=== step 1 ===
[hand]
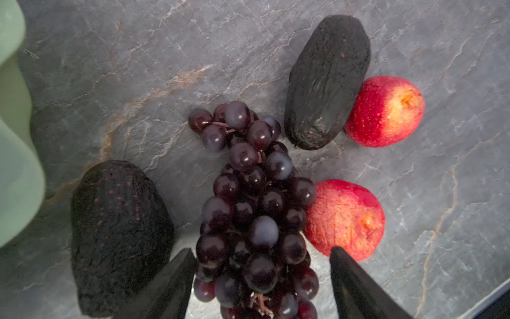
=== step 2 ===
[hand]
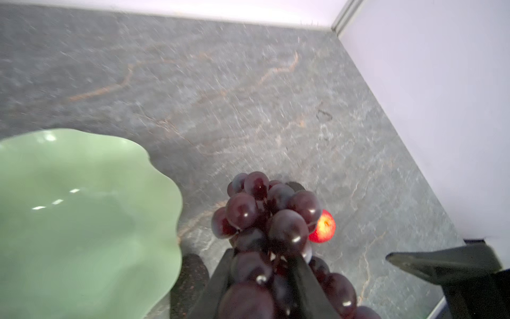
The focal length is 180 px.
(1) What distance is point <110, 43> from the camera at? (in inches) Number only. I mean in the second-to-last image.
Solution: 5
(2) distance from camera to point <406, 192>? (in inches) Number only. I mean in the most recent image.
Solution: 17
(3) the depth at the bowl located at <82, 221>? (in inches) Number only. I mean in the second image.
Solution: 9
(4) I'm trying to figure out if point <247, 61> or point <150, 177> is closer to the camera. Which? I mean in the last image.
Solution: point <150, 177>
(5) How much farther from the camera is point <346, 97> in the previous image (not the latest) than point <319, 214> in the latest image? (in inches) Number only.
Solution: 1
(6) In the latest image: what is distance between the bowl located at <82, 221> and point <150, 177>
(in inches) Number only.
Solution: 4
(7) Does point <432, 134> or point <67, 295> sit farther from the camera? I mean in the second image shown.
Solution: point <432, 134>
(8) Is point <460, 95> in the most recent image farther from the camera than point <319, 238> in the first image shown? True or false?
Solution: true
